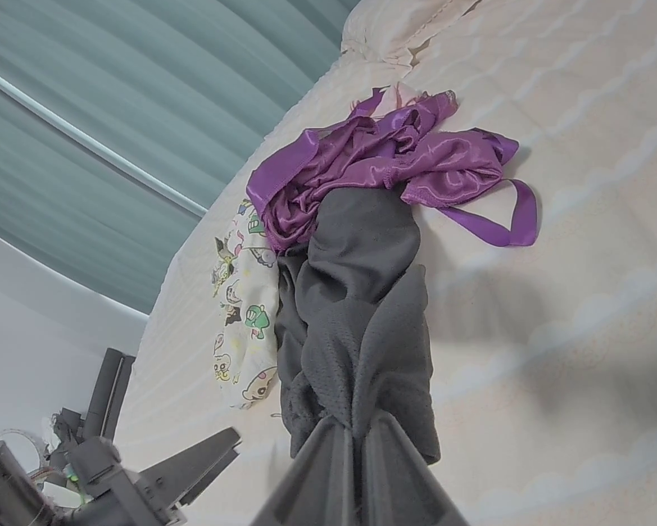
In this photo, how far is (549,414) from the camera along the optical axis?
0.395 feet

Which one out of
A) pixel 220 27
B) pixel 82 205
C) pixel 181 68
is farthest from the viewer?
pixel 82 205

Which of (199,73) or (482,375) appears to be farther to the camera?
(199,73)

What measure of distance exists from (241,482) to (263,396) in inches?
4.25

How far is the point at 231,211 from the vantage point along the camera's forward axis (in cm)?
95.1

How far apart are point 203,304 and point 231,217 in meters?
0.316

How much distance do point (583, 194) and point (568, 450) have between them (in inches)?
6.40

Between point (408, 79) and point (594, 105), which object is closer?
point (594, 105)

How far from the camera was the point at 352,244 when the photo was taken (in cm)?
24.6

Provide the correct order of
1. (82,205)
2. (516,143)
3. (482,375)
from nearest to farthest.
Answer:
(482,375) < (516,143) < (82,205)

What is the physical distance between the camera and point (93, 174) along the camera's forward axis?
158.2 cm

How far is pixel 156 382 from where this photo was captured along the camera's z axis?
76.8 centimetres

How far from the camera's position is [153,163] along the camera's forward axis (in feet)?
5.202

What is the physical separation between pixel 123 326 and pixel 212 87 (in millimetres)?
2371

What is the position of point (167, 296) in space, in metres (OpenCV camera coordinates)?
(-0.748, 0.153, 1.258)

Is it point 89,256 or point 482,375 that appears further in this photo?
point 89,256

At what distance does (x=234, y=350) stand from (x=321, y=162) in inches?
10.39

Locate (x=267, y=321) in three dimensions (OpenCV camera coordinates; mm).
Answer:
(-66, 63, 310)

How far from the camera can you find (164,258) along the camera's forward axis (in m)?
2.179

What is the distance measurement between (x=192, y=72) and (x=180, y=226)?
3.486 ft

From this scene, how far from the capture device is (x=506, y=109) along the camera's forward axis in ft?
0.798

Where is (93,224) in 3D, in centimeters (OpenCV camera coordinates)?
(-179.3, -29.0, 187.0)

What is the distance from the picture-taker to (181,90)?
130.2 centimetres
